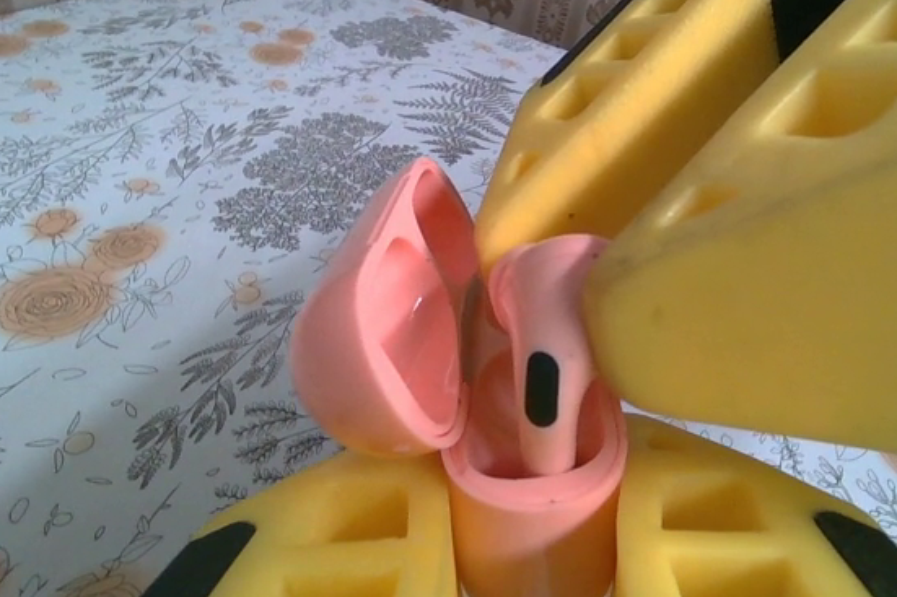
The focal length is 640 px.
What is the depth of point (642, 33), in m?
0.096
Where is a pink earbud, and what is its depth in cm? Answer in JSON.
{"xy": [546, 370], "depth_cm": 6.7}
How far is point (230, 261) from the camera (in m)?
0.313
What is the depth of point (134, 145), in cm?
37.2
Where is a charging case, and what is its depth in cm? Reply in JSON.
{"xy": [533, 514], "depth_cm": 6.2}
